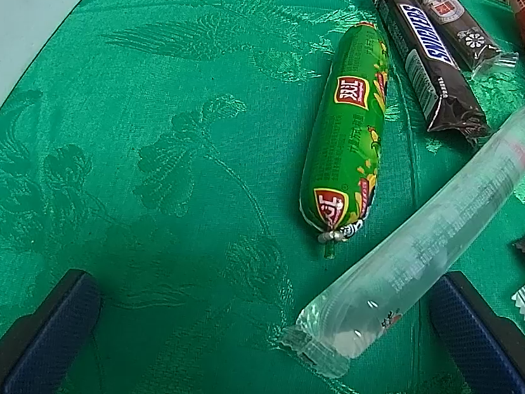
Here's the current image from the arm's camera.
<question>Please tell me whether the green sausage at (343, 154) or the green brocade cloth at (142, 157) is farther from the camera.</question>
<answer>The green brocade cloth.</answer>
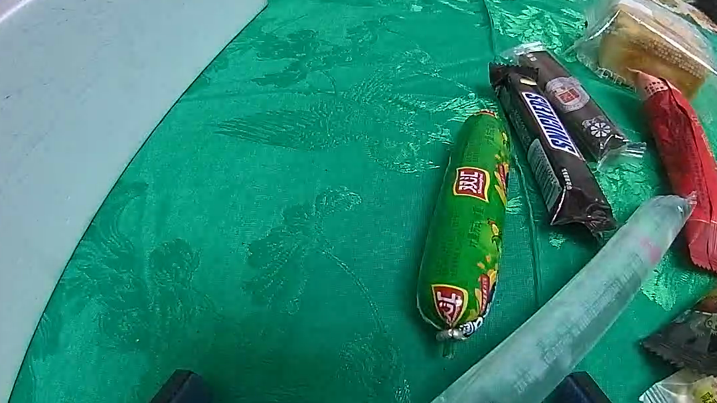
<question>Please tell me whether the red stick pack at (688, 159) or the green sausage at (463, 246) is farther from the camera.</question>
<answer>The red stick pack.</answer>
